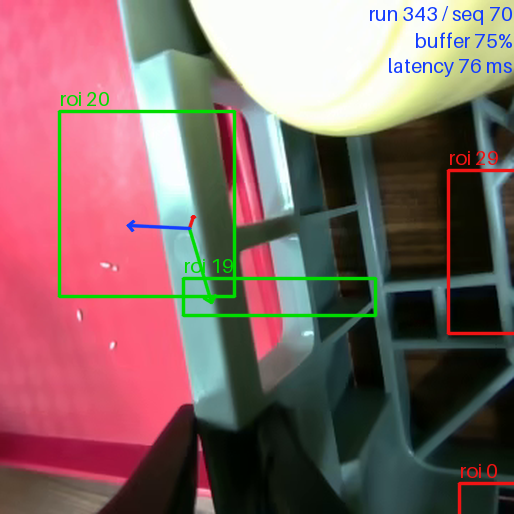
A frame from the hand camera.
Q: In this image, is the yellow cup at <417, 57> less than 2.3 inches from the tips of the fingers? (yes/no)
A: No
